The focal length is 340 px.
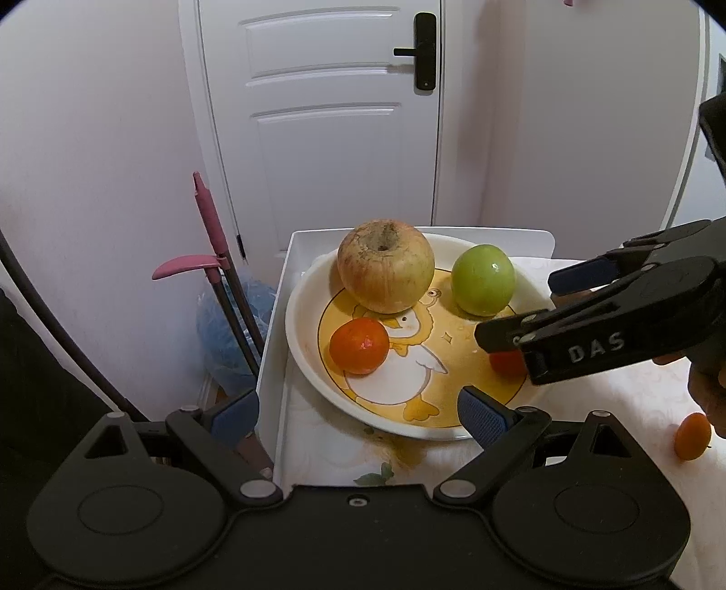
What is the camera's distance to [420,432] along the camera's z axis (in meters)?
0.168

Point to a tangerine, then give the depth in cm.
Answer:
(358, 344), 21.1 cm

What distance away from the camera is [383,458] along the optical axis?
19.0 centimetres

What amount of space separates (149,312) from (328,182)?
74.9cm

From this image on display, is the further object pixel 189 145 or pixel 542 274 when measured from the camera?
pixel 189 145

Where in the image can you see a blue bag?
[226, 336]

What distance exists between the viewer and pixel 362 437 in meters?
0.200

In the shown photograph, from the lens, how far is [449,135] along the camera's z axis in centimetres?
102.7

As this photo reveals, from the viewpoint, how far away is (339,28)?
0.765 m

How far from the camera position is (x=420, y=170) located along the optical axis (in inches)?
44.24

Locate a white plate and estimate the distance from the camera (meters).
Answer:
(299,354), 0.204 meters

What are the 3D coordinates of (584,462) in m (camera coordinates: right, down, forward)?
(0.053, 0.035, 0.061)

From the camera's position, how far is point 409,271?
23.2cm

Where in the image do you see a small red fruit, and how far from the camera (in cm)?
(506, 363), 21.3 cm

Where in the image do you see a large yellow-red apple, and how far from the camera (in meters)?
(386, 272), 0.230 meters

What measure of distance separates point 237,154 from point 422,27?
76.3 centimetres

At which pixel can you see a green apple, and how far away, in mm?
(483, 279), 242 mm

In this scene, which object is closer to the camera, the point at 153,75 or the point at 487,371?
the point at 487,371

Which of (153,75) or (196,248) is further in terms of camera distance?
(196,248)

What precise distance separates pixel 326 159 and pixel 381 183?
0.217 meters

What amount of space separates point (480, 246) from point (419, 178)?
100.4cm

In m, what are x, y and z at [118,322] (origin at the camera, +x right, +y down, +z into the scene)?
(-0.541, 0.016, 0.624)

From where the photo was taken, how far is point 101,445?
2.73 inches
